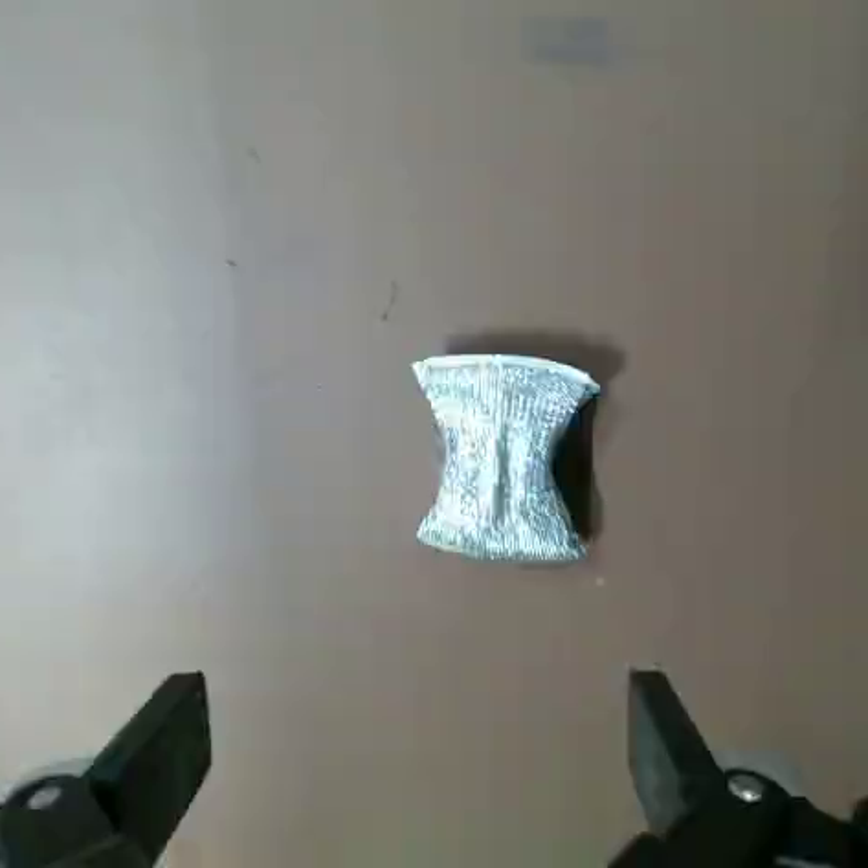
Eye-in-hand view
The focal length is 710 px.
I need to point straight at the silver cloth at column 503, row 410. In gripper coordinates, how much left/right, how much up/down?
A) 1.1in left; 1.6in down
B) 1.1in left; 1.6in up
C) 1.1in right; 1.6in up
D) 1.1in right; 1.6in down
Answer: C)
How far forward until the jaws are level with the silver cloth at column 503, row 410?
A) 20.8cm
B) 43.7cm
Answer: A)
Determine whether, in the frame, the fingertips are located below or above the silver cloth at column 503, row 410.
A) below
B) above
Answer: A)
